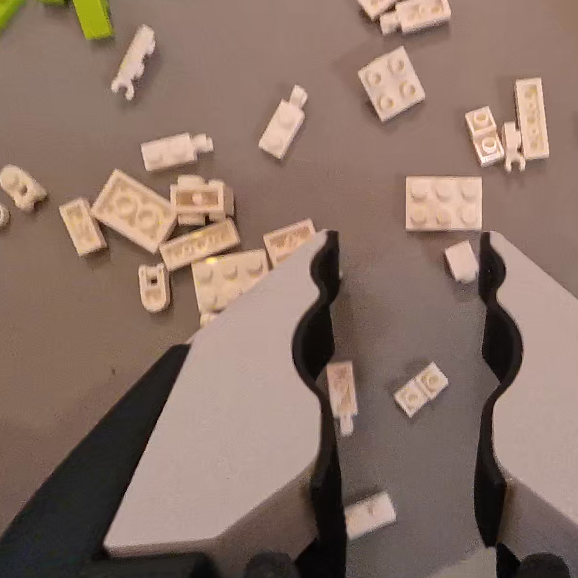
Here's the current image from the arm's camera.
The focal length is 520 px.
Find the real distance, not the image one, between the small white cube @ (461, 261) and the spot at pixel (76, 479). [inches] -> 4.5 inches
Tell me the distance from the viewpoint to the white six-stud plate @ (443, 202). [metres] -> 0.159 metres
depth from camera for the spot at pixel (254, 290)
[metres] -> 0.114 metres
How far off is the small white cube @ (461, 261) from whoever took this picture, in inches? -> 6.1 inches
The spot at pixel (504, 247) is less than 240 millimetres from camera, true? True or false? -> true
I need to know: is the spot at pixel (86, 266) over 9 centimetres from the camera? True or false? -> true
